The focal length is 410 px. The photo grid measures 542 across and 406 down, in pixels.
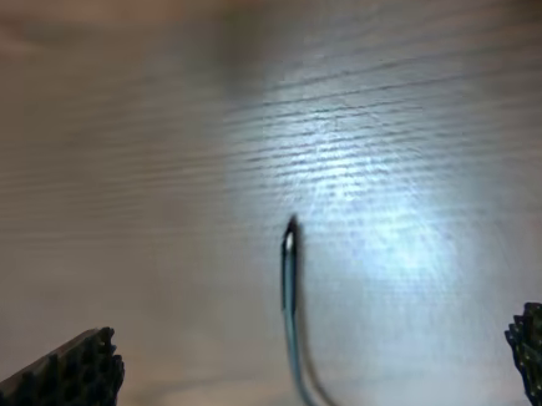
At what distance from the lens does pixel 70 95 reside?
0.500ft

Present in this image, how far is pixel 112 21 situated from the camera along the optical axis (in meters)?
0.13

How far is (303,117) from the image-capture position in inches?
5.34

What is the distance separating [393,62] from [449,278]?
9.0 cm

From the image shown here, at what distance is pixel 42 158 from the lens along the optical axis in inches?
6.81

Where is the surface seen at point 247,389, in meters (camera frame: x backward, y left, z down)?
(-0.237, 0.013, 0.109)

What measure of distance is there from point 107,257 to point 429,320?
15.2cm

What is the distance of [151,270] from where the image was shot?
19.7cm

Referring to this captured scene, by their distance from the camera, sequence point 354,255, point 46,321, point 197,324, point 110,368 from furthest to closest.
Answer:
point 46,321
point 197,324
point 354,255
point 110,368

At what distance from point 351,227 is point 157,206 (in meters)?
0.08

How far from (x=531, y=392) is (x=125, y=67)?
5.75 inches

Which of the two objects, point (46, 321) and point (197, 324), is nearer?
point (197, 324)

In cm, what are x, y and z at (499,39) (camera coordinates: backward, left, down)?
(-10.8, -6.4, -4.6)

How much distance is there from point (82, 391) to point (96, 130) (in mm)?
100

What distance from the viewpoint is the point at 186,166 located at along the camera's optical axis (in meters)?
0.16

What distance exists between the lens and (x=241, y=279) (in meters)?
0.19

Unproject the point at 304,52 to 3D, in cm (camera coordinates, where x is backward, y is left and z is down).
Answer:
(-12.4, -1.1, -4.6)

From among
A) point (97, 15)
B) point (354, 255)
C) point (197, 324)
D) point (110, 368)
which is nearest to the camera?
point (110, 368)

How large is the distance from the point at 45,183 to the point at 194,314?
0.09m

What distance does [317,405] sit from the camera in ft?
0.76

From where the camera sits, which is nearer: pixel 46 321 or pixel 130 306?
pixel 130 306

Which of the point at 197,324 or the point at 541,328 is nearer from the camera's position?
the point at 541,328

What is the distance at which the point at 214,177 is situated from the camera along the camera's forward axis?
15.8 centimetres
